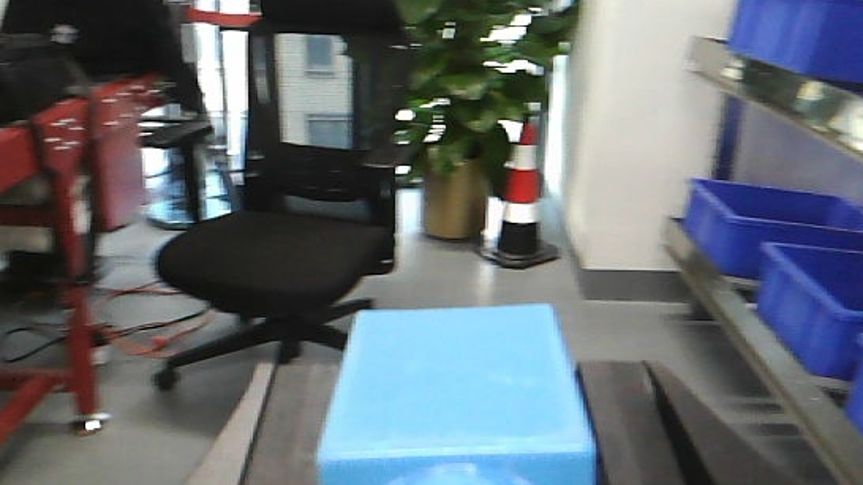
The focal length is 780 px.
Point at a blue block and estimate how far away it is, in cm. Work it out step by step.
Location: (457, 451)
Endpoints: (318, 458), (595, 458)
Span in the image = 595 − 318 = 277 px
Physical span ≈ 3.0 cm
Depth = focal length × physical span / span in the image = 780 × 3.0 / 277 = 8.4 cm
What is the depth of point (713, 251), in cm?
198.6
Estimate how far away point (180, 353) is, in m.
1.981
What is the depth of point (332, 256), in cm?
180.9
